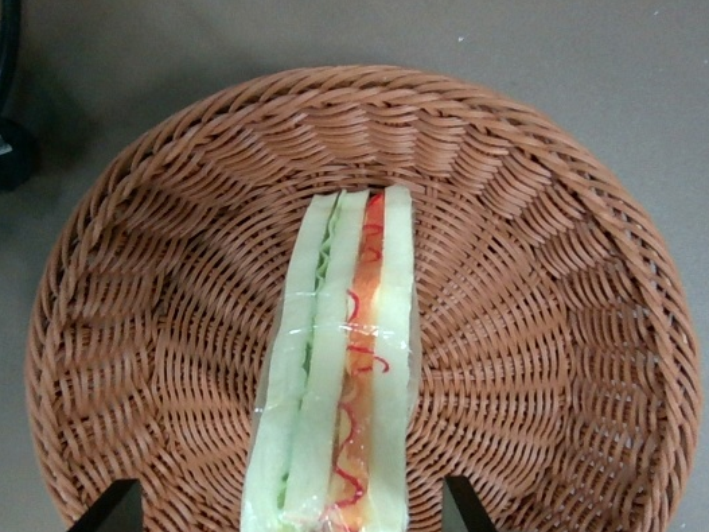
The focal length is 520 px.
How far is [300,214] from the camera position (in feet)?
0.83

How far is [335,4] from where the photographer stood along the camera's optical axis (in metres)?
0.25

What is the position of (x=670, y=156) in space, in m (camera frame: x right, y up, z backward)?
(0.155, 0.053, -0.252)

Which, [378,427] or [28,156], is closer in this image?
[378,427]

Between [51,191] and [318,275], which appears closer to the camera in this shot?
[318,275]

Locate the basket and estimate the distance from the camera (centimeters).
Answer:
(552, 353), 25.7 centimeters

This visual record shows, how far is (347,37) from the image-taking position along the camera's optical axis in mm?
254

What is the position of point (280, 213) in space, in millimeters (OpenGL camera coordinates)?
(-35, 25, -253)

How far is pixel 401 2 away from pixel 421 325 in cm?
15.5

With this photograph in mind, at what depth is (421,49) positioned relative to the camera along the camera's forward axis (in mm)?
253

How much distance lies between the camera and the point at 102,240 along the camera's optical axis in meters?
0.23

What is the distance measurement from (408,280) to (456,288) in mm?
63

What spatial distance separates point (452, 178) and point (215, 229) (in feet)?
0.38

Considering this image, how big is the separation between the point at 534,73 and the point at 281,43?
12.3cm

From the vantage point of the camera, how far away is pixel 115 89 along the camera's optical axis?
0.26m

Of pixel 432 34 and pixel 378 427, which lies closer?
pixel 378 427

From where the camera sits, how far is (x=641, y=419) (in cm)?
23.3

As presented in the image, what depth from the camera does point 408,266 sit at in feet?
0.67
